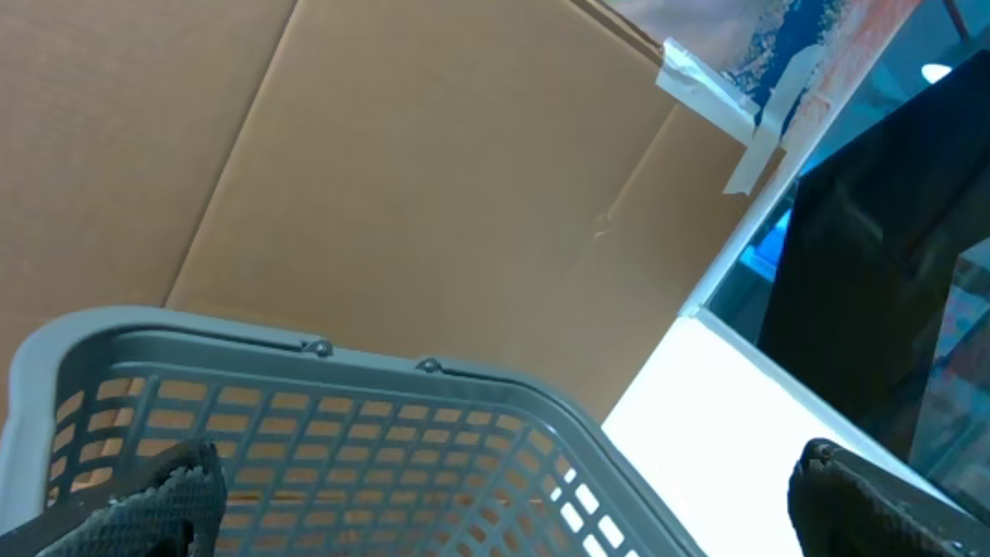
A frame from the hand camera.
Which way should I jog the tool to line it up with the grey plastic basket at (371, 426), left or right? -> left
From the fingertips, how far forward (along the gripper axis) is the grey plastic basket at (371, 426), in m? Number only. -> 0.300
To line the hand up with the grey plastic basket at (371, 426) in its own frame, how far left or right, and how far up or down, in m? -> 0.106 to the left, then 0.258 down
